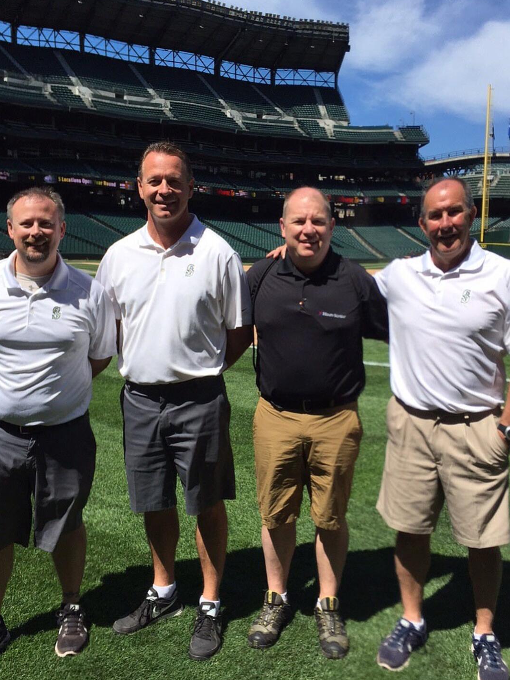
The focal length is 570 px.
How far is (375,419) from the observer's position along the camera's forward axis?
653 centimetres

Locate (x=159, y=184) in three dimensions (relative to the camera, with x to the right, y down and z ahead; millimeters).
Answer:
(-459, -746, 2739)

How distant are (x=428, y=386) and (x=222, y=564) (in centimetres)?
144

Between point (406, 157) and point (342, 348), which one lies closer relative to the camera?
point (342, 348)

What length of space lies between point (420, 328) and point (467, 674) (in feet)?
5.30

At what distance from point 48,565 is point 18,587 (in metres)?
0.27

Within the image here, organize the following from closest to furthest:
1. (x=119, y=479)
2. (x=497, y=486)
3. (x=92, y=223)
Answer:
(x=497, y=486) < (x=119, y=479) < (x=92, y=223)

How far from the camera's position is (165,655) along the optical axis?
2.76 metres

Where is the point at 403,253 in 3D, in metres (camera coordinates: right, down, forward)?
(11.57, -6.74, 44.96)

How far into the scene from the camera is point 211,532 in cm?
300

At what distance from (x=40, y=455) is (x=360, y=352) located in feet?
5.29

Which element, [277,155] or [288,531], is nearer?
[288,531]

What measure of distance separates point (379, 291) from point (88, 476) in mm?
1704

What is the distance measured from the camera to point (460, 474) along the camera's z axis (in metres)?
2.66

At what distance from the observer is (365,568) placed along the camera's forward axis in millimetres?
3615

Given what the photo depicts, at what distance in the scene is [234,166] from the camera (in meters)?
50.0

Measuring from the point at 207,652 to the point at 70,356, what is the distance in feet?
5.14

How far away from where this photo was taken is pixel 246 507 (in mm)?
4436

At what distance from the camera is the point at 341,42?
52718 mm

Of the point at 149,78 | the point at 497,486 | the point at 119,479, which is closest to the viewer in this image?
the point at 497,486

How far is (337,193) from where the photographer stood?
50137 millimetres

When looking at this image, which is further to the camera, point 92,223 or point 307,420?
point 92,223

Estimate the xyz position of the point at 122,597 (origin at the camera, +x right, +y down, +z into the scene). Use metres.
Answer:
(-0.76, 1.46, 3.24)
